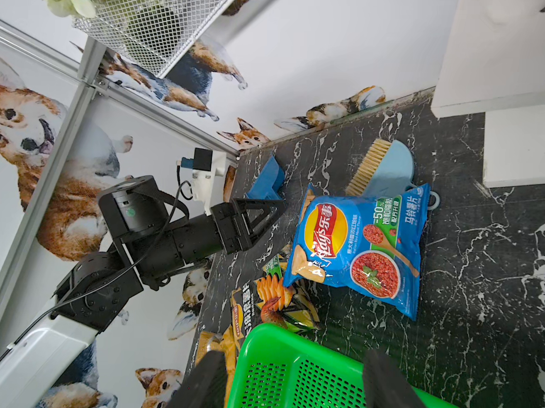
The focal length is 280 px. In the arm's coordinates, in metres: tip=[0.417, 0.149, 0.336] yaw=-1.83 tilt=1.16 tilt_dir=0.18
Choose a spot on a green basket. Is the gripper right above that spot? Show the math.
Green basket: at (297, 393)
Spot straight below the gripper: (508, 372)
Offset right in the image ≈ -0.311 m
Offset up in the image ≈ -0.030 m
Image right, in the arm's axes = (cos(yaw), sin(yaw)) = (cos(-1.83), sin(-1.83)) = (-0.256, -0.967)
Image up, in the arm's axes = (-sin(yaw), cos(yaw)) = (0.967, -0.256)
Move = offset right * image right + offset up * image up = -0.311 * (-0.256, -0.967) + (-0.030) * (0.967, -0.256) = (0.051, 0.308) m
New position = tip + move = (0.417, 0.149) + (0.051, 0.308) = (0.468, 0.457) m
Distance to move = sqrt(0.051^2 + 0.308^2) = 0.312 m
Lined up (within 0.02 m)? 0.312 >= 0.02, so no
